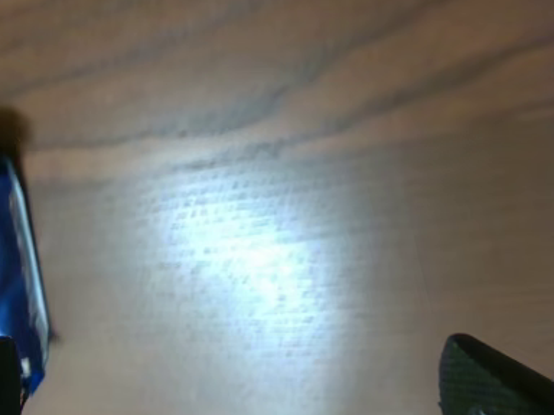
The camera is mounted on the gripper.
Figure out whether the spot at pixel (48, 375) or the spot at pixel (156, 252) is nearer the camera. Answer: the spot at pixel (156, 252)
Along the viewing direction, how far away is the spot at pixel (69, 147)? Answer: 19.1 centimetres
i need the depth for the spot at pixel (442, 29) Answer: 15.1 centimetres
